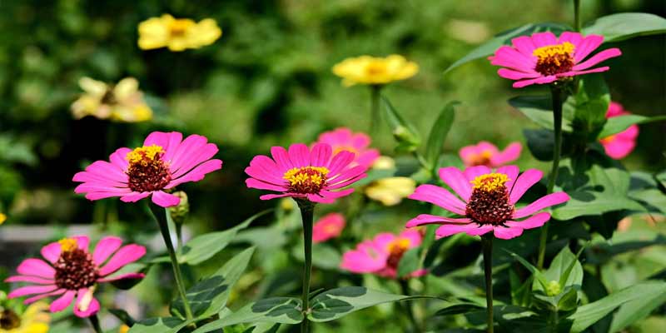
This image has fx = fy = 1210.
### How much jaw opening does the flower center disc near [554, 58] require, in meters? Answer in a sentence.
From the image, the width of the flower center disc near [554, 58] is estimated at 0.016m.

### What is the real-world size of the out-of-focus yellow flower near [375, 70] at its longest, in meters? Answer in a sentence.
Measured along its longest side, the out-of-focus yellow flower near [375, 70] is about 0.058m.

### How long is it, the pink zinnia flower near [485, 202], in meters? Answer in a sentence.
End to end, the pink zinnia flower near [485, 202] spans about 0.061m.

